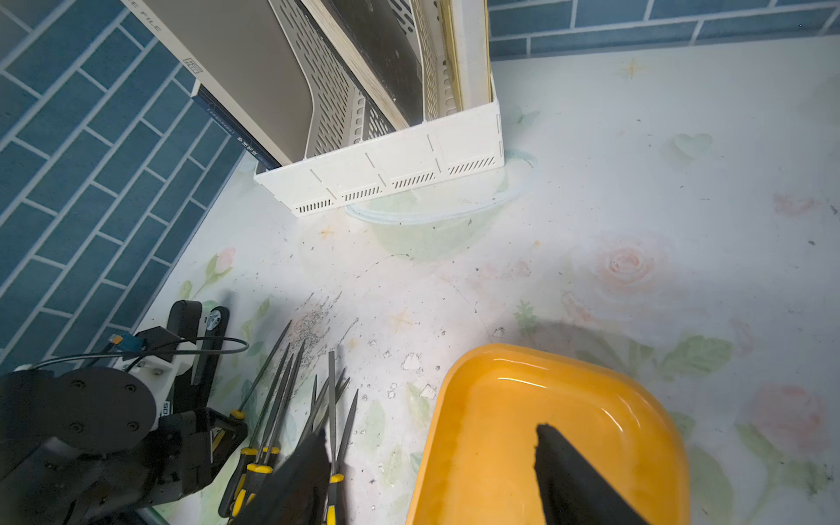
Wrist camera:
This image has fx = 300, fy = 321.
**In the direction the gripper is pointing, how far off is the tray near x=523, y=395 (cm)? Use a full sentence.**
The axial distance from the jaws to the tray near x=523, y=395 is 14.1 centimetres.

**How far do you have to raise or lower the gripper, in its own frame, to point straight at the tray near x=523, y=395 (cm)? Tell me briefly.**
Go 13.5 centimetres down.

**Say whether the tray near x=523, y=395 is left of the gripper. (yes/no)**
no

